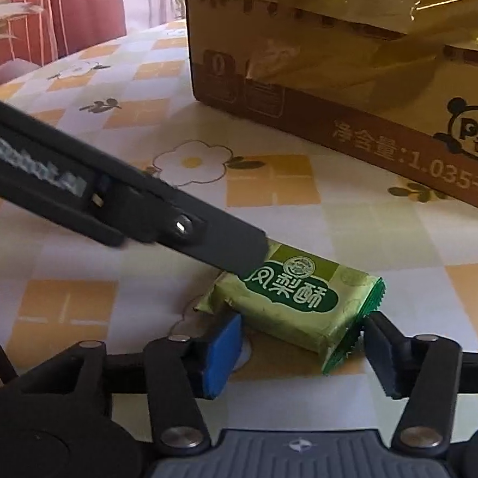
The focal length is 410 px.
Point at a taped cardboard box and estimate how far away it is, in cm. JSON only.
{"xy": [423, 19], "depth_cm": 18.6}
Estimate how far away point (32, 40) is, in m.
0.462
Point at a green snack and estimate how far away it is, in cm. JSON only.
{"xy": [304, 299], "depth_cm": 13.9}
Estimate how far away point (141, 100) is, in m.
0.352
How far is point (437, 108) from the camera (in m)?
0.217
